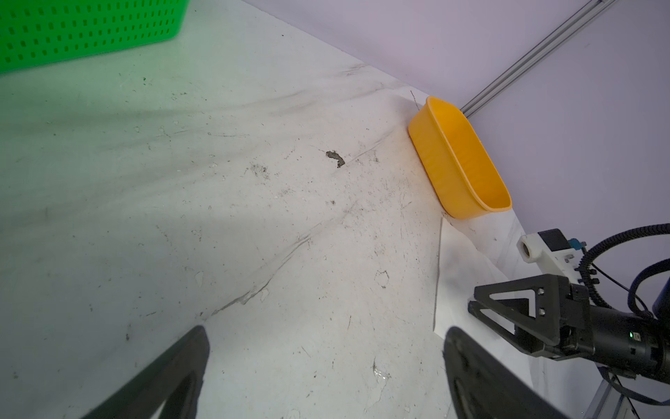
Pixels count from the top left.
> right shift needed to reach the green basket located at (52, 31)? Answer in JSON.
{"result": false}
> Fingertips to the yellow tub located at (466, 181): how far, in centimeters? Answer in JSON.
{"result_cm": 38.7}
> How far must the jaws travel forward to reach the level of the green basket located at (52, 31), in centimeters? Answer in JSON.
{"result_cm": 15.3}
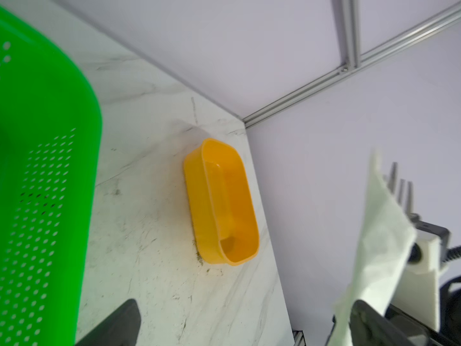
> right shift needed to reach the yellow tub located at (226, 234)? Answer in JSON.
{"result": false}
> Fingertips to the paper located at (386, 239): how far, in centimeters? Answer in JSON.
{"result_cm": 9.2}
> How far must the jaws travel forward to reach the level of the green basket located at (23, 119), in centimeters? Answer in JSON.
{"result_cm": 16.8}
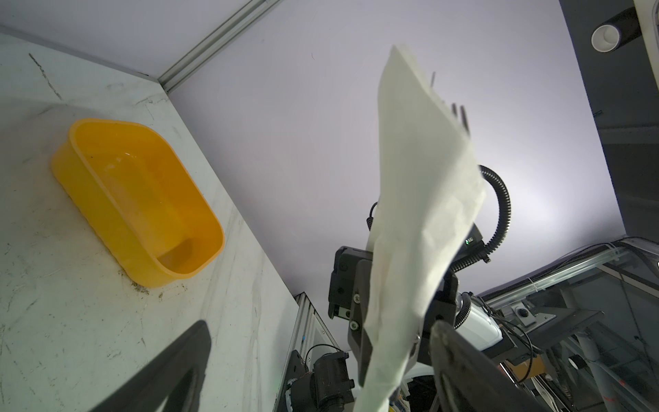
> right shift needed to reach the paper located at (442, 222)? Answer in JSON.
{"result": true}
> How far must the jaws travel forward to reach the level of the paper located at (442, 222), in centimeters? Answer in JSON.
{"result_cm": 0.5}
